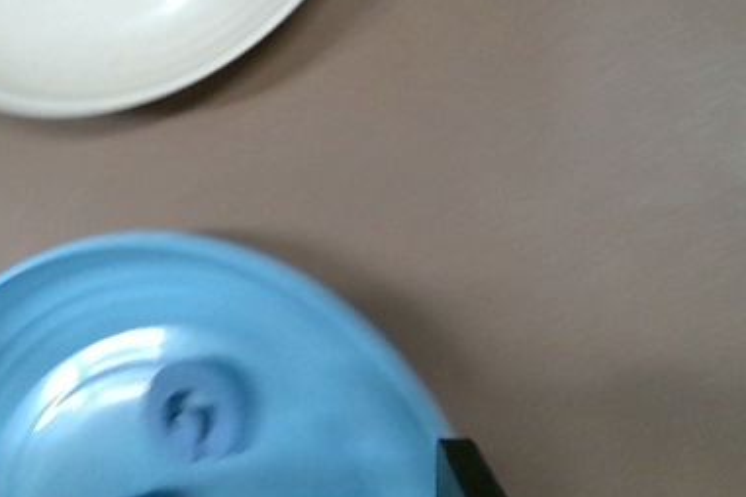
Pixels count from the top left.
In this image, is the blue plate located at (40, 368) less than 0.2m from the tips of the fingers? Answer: yes
